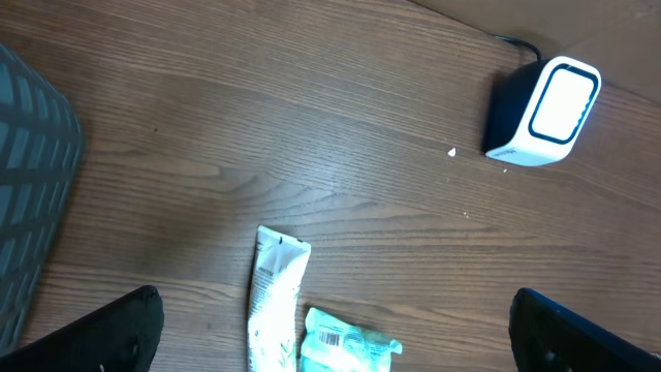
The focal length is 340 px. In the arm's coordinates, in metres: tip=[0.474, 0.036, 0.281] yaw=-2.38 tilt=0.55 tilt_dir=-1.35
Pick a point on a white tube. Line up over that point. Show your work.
White tube: at (283, 252)
Spot straight below the gripper: (252, 218)
Error right in the picture ≈ 0.027 m
Error up in the picture ≈ -0.031 m
Picture right, in the arm's axes = (cos(yaw), sin(yaw)) = (cos(-2.38), sin(-2.38)) = (-0.724, -0.690)
Picture up, in the arm's axes = (-sin(yaw), cos(yaw)) = (0.690, -0.724)
Move = error right × picture right + error up × picture up = 0.027 × (-0.724, -0.690) + (-0.031) × (0.690, -0.724) = (-0.041, 0.004) m
Goal = tip + move = (0.474, 0.036) + (-0.041, 0.004) = (0.433, 0.040) m
Distance to move = √((-0.041)² + 0.004²) = 0.041 m
Lined up before moving (within 0.02 m)? 0.041 ≥ 0.02, so no
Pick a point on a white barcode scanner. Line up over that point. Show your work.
White barcode scanner: at (542, 101)
Spot straight below the gripper: (252, 218)
Error right in the picture ≈ 0.317 m
Error up in the picture ≈ 0.137 m
Picture right, in the arm's axes = (cos(yaw), sin(yaw)) = (cos(-2.38), sin(-2.38)) = (-0.724, -0.690)
Picture up, in the arm's axes = (-sin(yaw), cos(yaw)) = (0.690, -0.724)
Move = error right × picture right + error up × picture up = 0.317 × (-0.724, -0.690) + 0.137 × (0.690, -0.724) = (-0.135, -0.318) m
Goal = tip + move = (0.474, 0.036) + (-0.135, -0.318) = (0.339, -0.282) m
Distance to move = √((-0.135)² + (-0.318)²) = 0.345 m
Lined up before moving (within 0.02 m)? 0.345 ≥ 0.02, so no
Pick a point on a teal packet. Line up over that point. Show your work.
Teal packet: at (343, 347)
Spot straight below the gripper: (252, 218)
Error right in the picture ≈ 0.094 m
Error up in the picture ≈ -0.136 m
Picture right, in the arm's axes = (cos(yaw), sin(yaw)) = (cos(-2.38), sin(-2.38)) = (-0.724, -0.690)
Picture up, in the arm's axes = (-sin(yaw), cos(yaw)) = (0.690, -0.724)
Move = error right × picture right + error up × picture up = 0.094 × (-0.724, -0.690) + (-0.136) × (0.690, -0.724) = (-0.162, 0.034) m
Goal = tip + move = (0.474, 0.036) + (-0.162, 0.034) = (0.312, 0.070) m
Distance to move = √((-0.162)² + 0.034²) = 0.166 m
Lined up before moving (within 0.02 m)? 0.166 ≥ 0.02, so no
